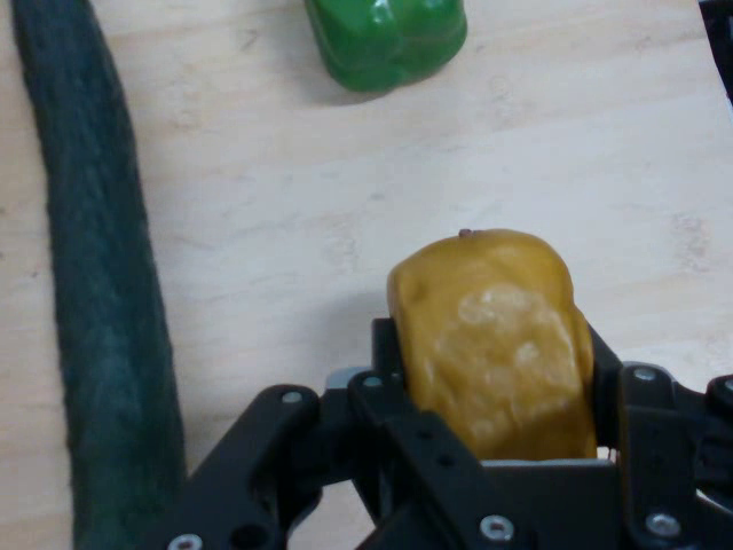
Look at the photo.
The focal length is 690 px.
- estimated 3D distance, the yellow-brown mango at <493, 332> to the wooden cutting board at <285, 228>: 137 mm
- the wooden cutting board at <285, 228> distance to camera: 279 mm
- Euclidean distance the spot at <259, 163> to the spot at <79, 307>: 90 mm
